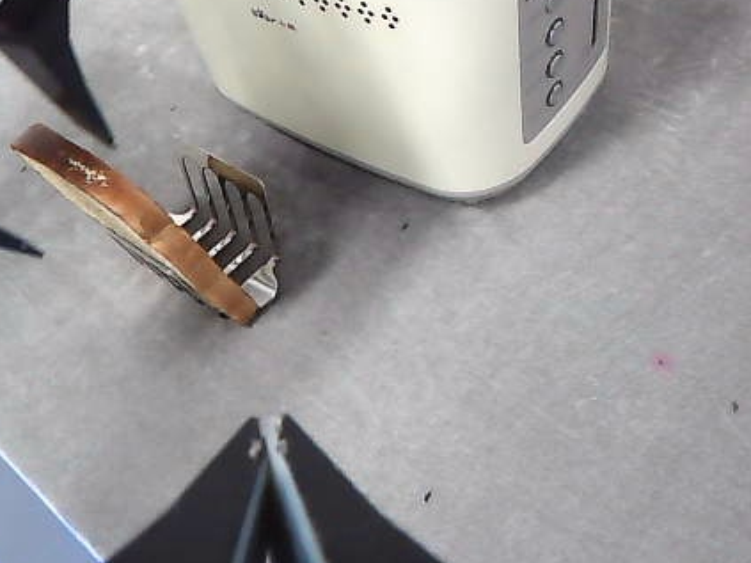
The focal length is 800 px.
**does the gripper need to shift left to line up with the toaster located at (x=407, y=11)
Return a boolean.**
false

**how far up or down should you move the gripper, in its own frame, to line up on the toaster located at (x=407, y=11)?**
up: 0.056 m

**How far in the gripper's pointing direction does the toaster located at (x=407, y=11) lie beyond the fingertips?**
0.270 m

